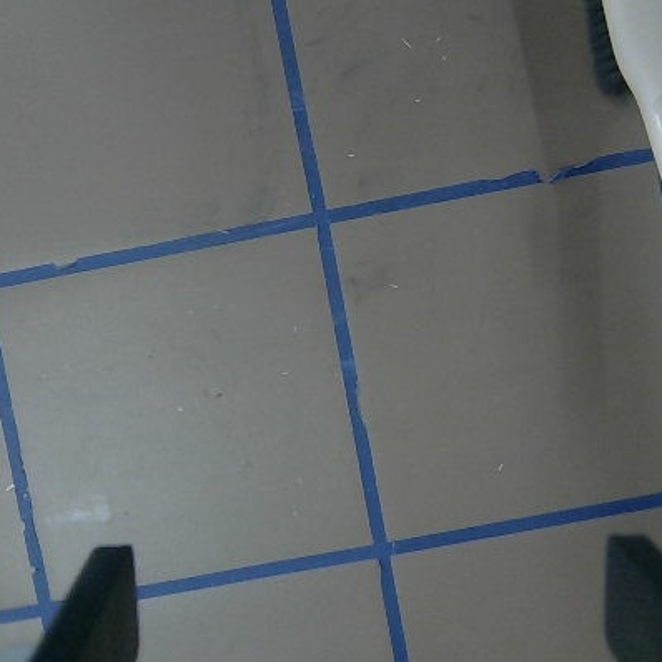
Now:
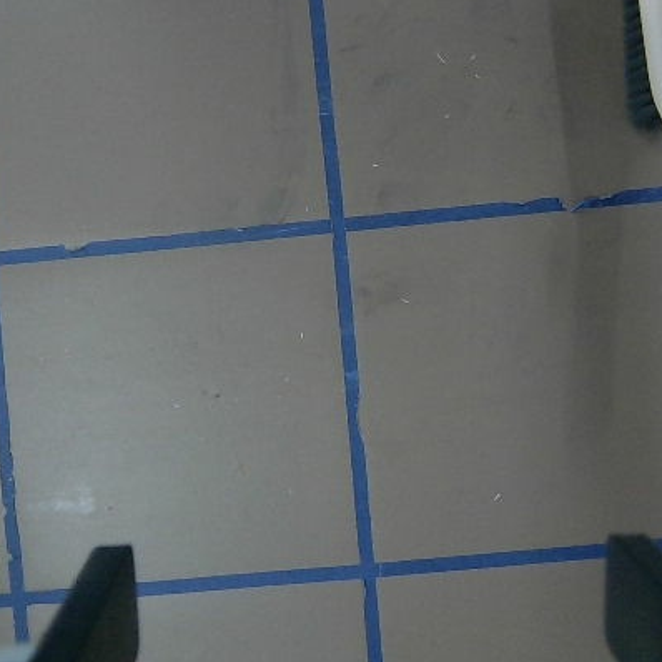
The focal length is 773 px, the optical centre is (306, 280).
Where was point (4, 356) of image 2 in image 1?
[7, 377]
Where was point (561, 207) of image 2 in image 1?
[538, 179]
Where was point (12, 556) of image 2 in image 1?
[35, 568]
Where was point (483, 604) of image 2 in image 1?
[496, 572]
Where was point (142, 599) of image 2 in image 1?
[163, 598]
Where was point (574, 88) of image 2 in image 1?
[541, 61]
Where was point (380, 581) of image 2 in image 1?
[394, 559]
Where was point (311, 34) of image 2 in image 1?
[277, 31]
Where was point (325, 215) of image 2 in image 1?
[307, 209]
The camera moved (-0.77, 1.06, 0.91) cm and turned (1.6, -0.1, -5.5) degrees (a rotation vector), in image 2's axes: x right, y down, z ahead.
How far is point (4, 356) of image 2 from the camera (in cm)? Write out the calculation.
Same point in image 1: (7, 377)
Lens distortion: small
Without the rotation = (7, 377) rotated by (-1.6, 0.1, 5.5) degrees = (-1, 370)
Parallax in y = 370 − 356 = 14 px
Pixels from centre = 370 − 280 = 90 px
Depth = (focal length × move down − pixels from centre × move ahead) ÷ parallax = (773 × 1.06 − 90 × 0.91) ÷ 14 = (819.38 − 81.9) ÷ 14 = 737.48 ÷ 14 = 52.7 cm
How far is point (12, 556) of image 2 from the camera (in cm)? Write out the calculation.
Same point in image 1: (35, 568)
Lens distortion: small
Without the rotation = (35, 568) rotated by (-1.6, 0.1, 5.5) degrees = (6, 565)
Parallax in y = 565 − 556 = 9 px, too small to triangulate
Estimated depth ≈ 53.7 cm
